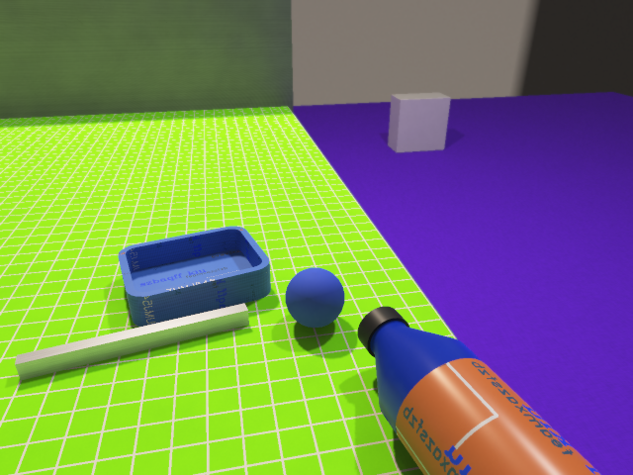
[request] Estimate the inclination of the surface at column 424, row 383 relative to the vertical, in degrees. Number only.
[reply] 54
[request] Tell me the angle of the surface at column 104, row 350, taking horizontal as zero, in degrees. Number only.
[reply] 90
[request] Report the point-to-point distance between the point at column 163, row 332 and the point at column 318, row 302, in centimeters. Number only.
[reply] 10.8
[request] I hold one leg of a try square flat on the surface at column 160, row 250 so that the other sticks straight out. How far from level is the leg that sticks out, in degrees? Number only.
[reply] 0
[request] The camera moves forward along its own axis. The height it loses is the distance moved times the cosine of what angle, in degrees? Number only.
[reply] 63
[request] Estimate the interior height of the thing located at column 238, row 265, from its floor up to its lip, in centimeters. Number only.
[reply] 2.1
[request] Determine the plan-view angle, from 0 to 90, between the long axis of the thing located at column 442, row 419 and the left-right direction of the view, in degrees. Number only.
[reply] 67
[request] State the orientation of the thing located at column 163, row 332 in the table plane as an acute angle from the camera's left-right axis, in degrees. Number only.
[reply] 23
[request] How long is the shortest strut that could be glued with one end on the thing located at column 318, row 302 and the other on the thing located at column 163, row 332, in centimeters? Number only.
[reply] 2.8
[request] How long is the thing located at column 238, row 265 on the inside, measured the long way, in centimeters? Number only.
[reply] 9.7
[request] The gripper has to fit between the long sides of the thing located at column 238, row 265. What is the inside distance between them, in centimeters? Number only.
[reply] 7.3
